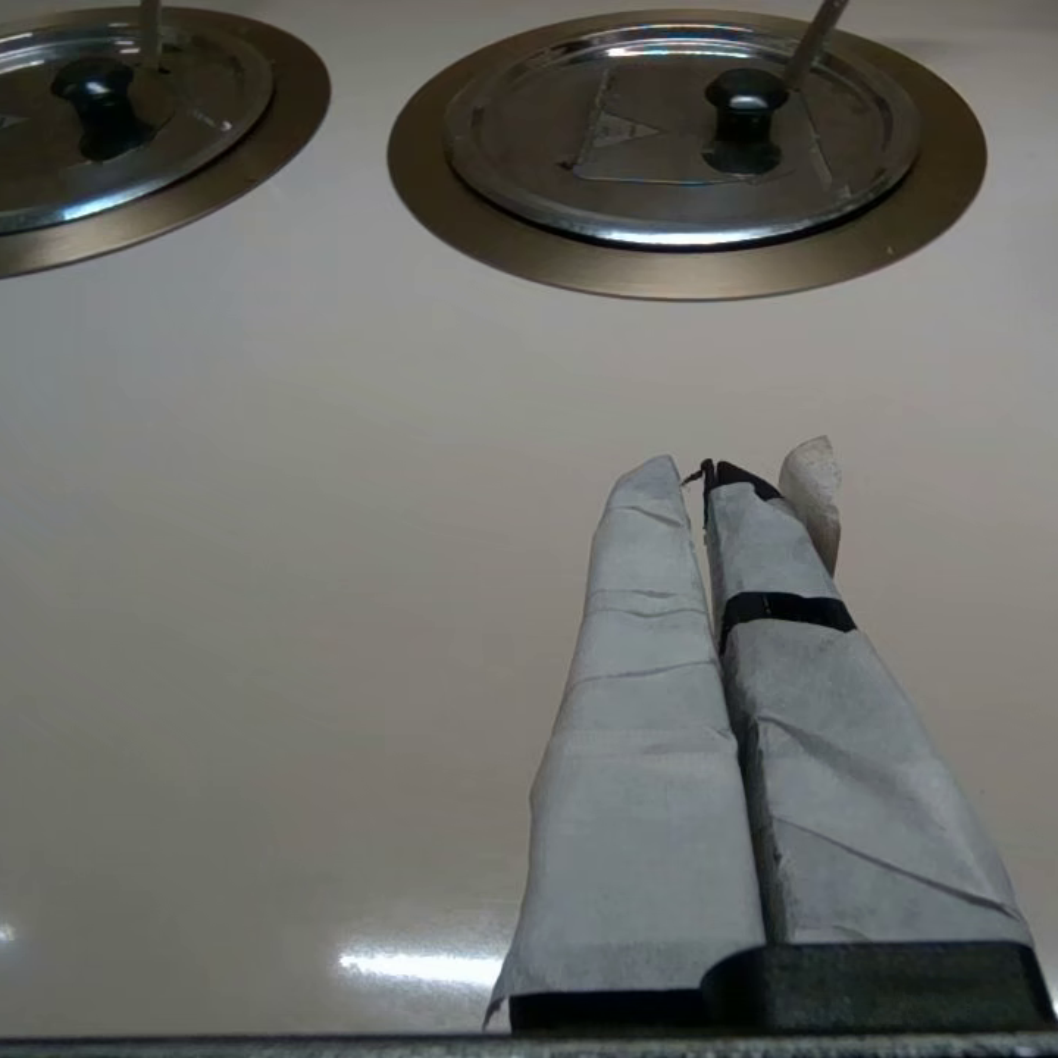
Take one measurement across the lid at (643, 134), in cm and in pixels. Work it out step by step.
Actual size: about 23.0 cm
Endpoints: (445, 134), (919, 134)
Apparent size = 919 - 445 = 474 px
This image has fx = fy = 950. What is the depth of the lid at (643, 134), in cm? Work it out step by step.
Distance from the camera = focal length * actual size / apparent size = 950 * 23.0 / 474 = 46.1 cm
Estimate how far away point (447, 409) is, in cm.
34.0
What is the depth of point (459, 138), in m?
0.464
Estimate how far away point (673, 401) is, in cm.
34.1
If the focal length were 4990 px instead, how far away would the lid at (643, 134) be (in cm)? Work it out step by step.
Distance from the camera = focal length * actual size / apparent size = 4990 * 23.0 / 474 = 242.1 cm
